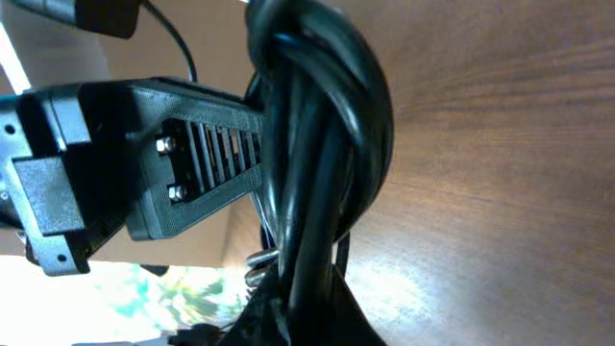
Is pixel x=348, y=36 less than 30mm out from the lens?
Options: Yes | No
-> No
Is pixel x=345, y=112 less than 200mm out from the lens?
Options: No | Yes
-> Yes
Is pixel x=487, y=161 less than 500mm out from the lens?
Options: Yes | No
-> Yes
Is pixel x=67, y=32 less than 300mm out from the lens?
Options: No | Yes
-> Yes
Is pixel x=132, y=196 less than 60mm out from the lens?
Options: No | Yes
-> No
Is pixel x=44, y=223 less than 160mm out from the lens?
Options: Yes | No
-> Yes
